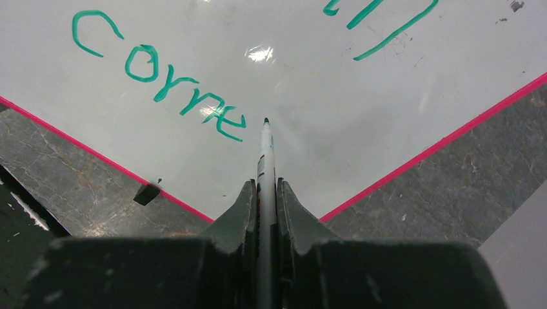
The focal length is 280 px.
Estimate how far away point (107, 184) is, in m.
0.276
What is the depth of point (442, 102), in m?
0.179
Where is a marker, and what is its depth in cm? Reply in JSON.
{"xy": [266, 210], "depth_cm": 9.8}
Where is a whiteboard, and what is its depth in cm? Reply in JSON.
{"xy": [264, 54], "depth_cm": 17.5}
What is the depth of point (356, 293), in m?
0.029
